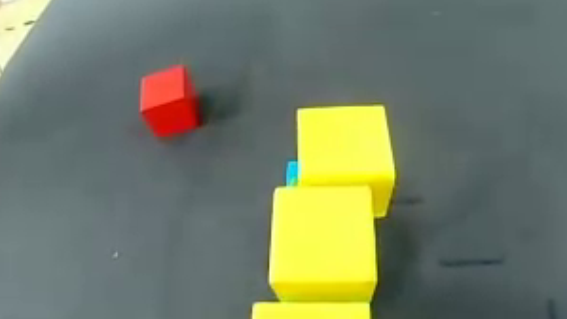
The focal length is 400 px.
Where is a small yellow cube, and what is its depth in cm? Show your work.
Pixel: (323, 230)
Edges: (272, 243), (374, 243)
Apparent span = 374 - 272 = 102 px
True span ~ 2.8 cm
Depth = focal length * true span / apparent span = 400 * 2.8 / 102 = 11.0 cm
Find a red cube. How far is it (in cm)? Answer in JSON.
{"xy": [167, 97], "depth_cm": 22.2}
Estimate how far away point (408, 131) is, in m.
0.236
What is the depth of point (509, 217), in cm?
20.7
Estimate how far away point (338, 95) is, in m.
0.252
